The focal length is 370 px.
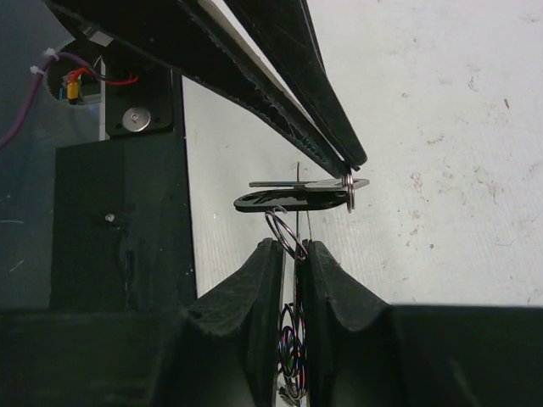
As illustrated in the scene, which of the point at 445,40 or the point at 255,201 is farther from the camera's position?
the point at 445,40

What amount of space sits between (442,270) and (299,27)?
30.6cm

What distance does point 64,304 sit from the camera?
346mm

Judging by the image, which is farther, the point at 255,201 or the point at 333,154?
the point at 255,201

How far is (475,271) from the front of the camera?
0.326 m

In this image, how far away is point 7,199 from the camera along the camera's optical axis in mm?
387

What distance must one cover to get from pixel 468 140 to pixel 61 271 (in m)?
0.421

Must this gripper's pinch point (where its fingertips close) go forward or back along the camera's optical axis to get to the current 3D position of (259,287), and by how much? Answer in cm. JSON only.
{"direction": "back", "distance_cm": 5.6}

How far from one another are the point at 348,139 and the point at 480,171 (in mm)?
312

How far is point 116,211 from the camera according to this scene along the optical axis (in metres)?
0.370

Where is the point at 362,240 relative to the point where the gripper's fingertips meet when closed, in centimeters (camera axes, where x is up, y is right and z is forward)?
(-1.7, 7.8, 19.5)

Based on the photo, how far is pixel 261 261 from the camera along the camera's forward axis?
4.52 inches

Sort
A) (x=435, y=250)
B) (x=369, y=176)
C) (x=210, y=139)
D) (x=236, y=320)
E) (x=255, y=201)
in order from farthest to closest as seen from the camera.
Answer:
(x=210, y=139), (x=369, y=176), (x=435, y=250), (x=255, y=201), (x=236, y=320)

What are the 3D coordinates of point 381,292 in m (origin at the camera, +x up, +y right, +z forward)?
(-0.081, 0.100, 0.327)

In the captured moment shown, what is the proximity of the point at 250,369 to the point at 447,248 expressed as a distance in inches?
12.67

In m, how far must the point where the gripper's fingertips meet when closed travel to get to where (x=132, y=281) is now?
0.246

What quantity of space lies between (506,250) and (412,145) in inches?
5.33

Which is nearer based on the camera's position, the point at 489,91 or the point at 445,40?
the point at 489,91

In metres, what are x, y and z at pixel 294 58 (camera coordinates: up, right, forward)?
(0.034, 0.006, 0.087)

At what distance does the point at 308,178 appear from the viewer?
0.368m

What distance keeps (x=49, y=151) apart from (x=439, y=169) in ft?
1.321

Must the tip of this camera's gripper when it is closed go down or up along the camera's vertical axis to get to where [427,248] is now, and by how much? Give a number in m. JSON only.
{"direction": "down", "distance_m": 0.024}

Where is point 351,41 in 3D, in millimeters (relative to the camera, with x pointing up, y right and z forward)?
(187, 93, 417)

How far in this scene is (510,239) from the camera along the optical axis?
0.332 metres

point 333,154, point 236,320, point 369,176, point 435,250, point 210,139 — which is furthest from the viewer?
point 210,139

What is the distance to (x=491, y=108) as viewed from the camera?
0.376m

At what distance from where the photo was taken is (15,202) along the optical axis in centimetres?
38.5
